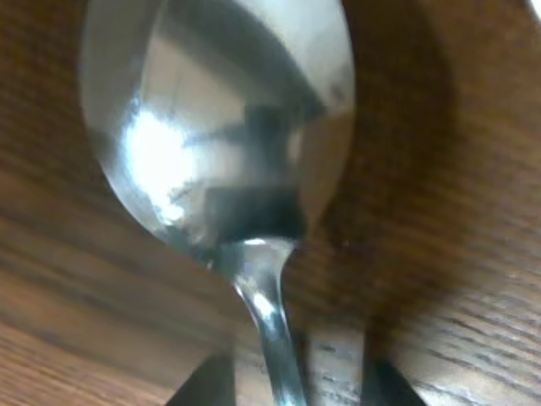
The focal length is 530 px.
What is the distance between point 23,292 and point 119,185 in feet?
0.097

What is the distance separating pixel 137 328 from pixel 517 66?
81mm

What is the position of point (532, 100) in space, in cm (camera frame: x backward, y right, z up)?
(-8.6, 4.4, 1.7)

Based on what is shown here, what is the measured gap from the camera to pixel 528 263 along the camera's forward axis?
0.091 metres

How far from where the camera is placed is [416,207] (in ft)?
0.298

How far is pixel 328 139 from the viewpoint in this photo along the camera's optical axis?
8.7 cm

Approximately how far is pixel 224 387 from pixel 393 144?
1.95 inches

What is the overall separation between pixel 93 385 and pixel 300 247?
0.049 m

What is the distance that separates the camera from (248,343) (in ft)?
0.323

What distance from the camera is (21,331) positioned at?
0.103 meters

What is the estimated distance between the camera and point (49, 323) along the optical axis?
0.102m

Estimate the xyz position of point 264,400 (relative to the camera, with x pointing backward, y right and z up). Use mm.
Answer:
(-101, -1, -37)

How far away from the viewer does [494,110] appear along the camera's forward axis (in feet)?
0.284

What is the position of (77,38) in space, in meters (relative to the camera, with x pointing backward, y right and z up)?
(-0.091, -0.033, 0.028)

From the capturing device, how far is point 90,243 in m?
0.098

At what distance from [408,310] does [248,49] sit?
0.174ft

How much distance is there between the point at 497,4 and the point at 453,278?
0.047 metres

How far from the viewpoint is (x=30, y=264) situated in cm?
10.0
